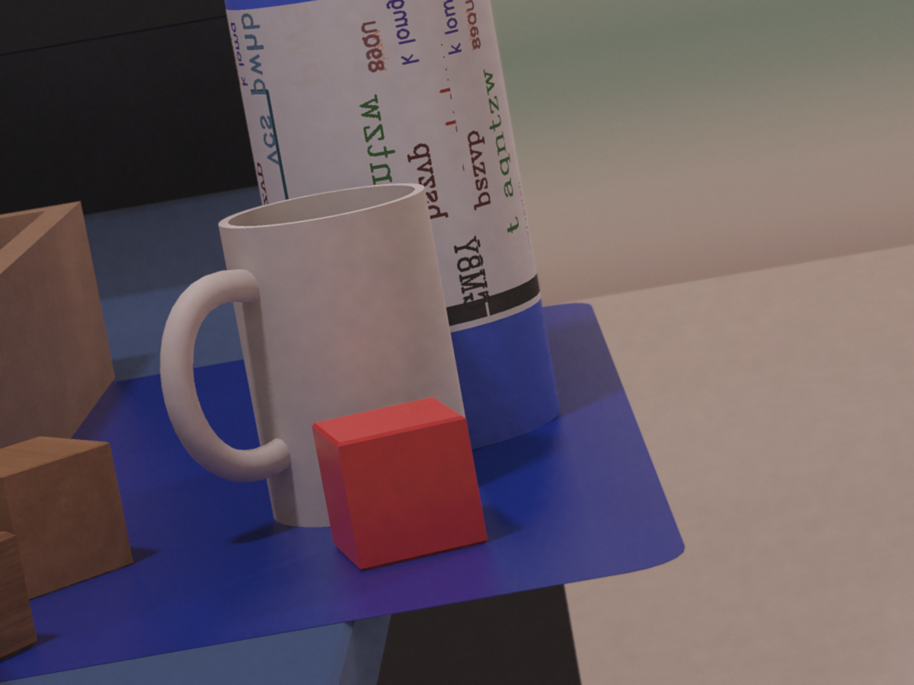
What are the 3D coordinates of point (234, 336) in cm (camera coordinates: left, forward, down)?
(9.6, 135.9, -0.2)

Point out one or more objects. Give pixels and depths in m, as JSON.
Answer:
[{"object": "mug", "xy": [316, 331], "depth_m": 0.954}, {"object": "cube", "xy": [399, 482], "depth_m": 0.902}]

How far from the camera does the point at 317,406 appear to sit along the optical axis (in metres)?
0.960

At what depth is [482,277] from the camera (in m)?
1.039

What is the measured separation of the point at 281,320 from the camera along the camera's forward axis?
3.142 ft

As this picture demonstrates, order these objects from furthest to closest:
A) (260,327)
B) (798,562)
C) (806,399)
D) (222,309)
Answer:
1. (806,399)
2. (798,562)
3. (222,309)
4. (260,327)

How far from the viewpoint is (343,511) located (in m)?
0.909

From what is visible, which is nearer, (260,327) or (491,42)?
(260,327)

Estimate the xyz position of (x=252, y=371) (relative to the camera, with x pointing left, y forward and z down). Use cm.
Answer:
(6.3, 97.5, 0.9)

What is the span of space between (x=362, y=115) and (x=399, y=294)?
0.286 ft

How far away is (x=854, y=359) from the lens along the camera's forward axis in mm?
4591

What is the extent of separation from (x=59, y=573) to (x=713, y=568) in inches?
104.96

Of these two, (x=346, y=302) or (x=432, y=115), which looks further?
(x=432, y=115)

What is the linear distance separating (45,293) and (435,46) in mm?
233

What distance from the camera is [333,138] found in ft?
3.363

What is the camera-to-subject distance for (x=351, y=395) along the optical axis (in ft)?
3.141

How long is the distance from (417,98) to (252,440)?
0.537 ft

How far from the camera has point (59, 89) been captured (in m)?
1.899
